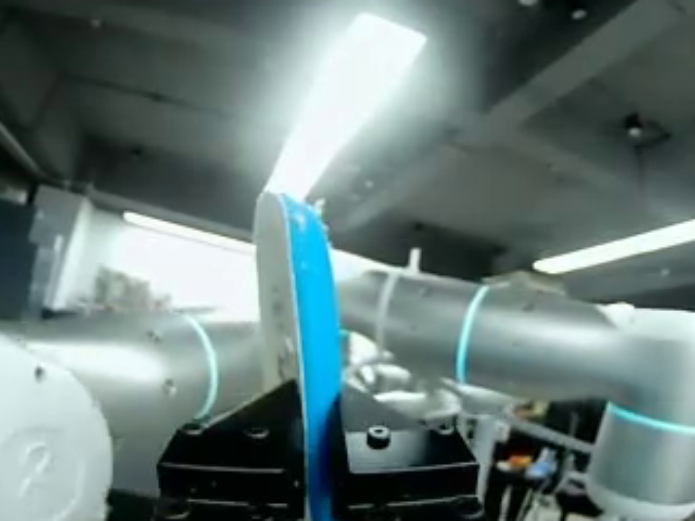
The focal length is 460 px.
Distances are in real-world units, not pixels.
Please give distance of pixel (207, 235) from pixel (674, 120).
4.26 m
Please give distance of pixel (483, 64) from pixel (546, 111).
0.59 m
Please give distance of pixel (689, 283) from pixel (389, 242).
3.50 m
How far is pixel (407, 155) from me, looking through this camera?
3.10 m
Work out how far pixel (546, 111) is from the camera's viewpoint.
2.50 m
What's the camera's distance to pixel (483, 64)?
2.20 m
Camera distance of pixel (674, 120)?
2.19 m
